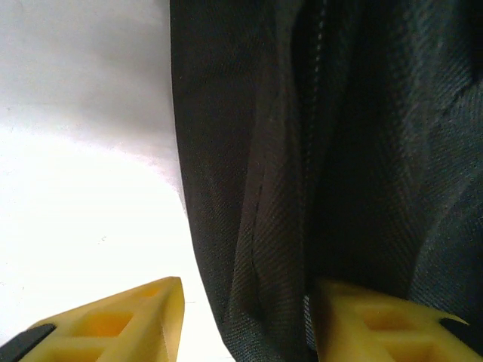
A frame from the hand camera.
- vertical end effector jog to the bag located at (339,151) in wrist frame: up 4.7 cm
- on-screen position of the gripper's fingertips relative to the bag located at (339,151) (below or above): below
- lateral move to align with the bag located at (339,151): right 2.2 cm
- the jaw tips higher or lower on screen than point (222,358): higher
